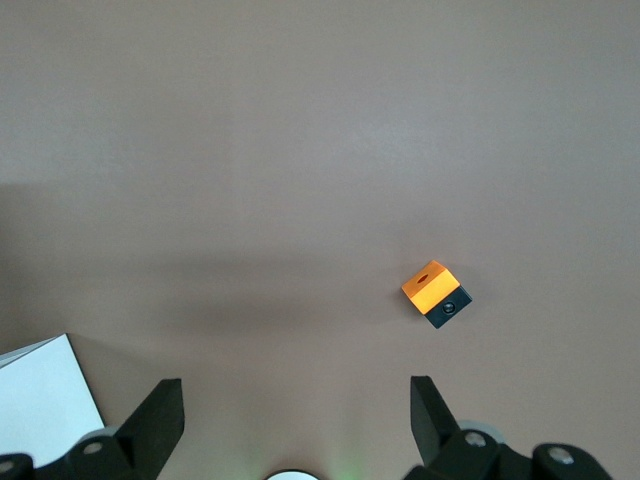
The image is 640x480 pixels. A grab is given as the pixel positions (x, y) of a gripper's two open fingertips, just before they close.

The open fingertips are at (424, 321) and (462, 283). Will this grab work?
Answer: Yes

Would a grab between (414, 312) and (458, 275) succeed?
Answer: Yes

